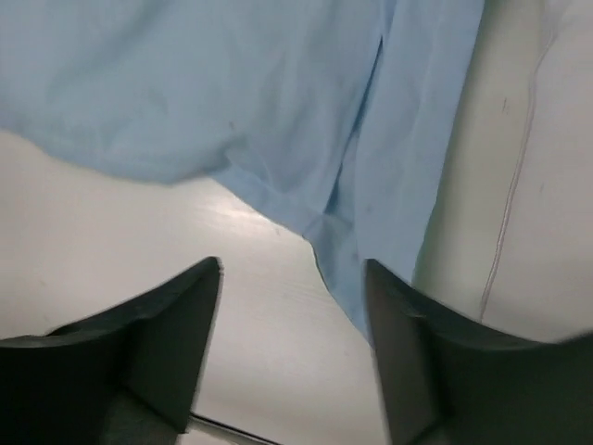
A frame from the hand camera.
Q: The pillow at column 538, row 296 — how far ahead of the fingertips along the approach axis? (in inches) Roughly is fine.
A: 2
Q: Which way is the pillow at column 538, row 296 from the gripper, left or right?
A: right
